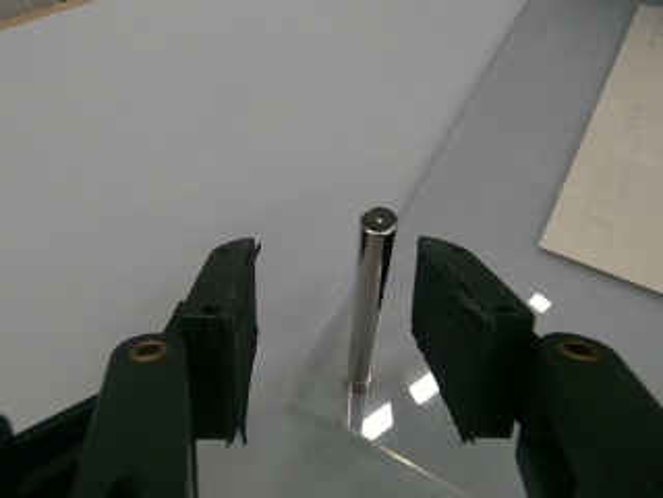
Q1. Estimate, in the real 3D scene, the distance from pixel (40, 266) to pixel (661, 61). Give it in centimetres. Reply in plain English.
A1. Roughly 27.9 cm in a straight line.

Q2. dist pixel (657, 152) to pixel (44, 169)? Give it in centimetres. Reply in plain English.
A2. About 24.7 cm, straight-line.

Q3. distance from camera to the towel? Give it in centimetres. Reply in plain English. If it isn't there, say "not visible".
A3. not visible

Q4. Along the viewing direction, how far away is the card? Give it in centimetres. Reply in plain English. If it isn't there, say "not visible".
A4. Estimated at 17.2 cm.

